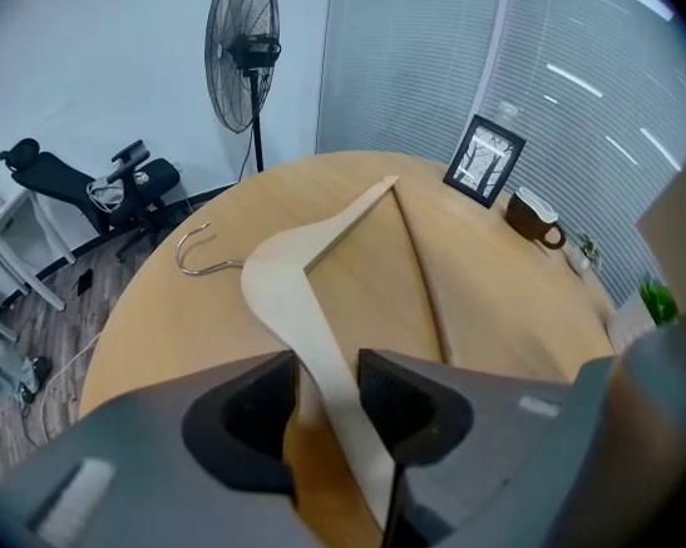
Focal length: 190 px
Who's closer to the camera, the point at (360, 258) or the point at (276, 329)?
point at (276, 329)
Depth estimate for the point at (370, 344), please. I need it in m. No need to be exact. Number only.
0.13
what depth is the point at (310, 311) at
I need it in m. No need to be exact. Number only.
0.12
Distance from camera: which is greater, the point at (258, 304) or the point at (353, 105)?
point at (353, 105)
